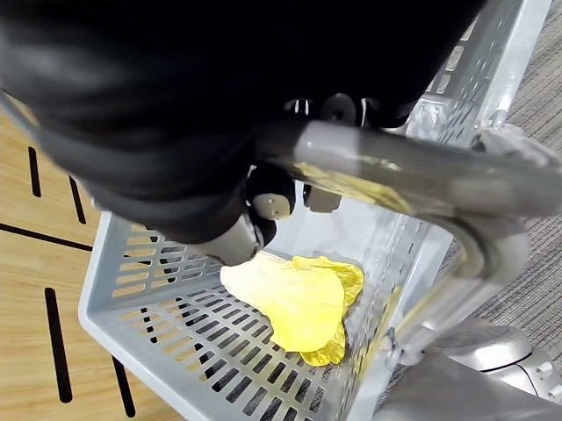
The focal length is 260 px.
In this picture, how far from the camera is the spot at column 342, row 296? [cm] Approximately 32.2 centimeters.
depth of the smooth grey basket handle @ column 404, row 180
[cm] It's about 5.4 centimeters away.
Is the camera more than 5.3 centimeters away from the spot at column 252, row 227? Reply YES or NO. YES.
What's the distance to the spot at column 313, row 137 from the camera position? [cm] About 6.0 centimeters from the camera.
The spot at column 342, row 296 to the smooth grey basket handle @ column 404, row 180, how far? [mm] About 292 millimeters apart.
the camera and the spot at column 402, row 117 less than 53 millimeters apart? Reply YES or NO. NO.
